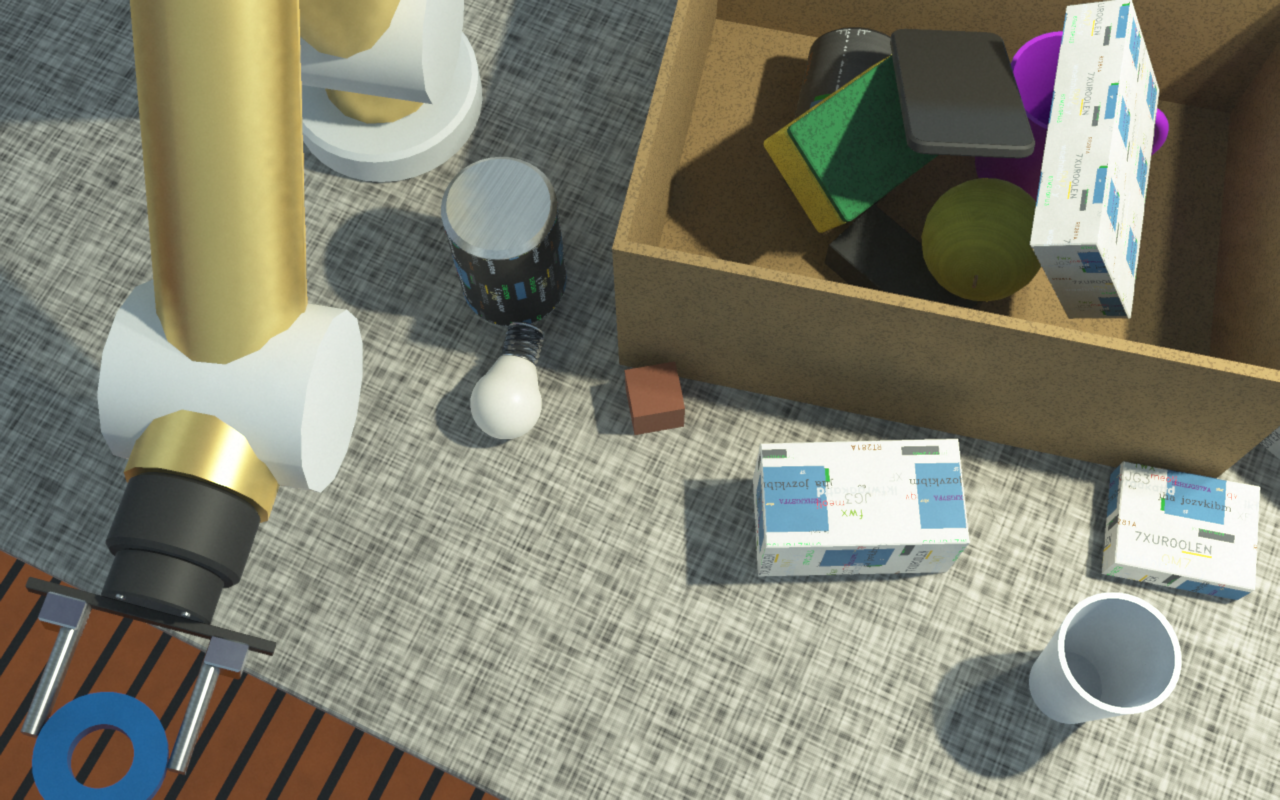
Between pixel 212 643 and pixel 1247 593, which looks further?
pixel 1247 593

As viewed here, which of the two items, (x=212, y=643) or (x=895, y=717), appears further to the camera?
(x=895, y=717)

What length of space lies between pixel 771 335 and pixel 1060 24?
332mm

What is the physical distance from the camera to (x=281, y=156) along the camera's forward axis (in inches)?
28.18

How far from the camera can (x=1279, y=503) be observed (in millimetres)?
913

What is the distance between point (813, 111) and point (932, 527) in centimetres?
26.9

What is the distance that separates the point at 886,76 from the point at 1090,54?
5.30 inches

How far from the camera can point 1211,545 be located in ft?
2.865

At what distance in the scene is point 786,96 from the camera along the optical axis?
1029 millimetres

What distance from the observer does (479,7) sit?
1065mm

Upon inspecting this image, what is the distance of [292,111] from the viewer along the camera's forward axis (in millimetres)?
716

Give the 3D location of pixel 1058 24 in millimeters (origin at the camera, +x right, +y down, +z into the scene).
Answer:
(294, -264, 974)

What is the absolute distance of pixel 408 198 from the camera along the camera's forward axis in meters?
1.004

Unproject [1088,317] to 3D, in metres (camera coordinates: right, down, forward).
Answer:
(0.273, -0.050, 0.844)

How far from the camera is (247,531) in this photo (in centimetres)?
75.9

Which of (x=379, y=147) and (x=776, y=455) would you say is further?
(x=379, y=147)

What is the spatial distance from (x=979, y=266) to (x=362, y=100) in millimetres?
433
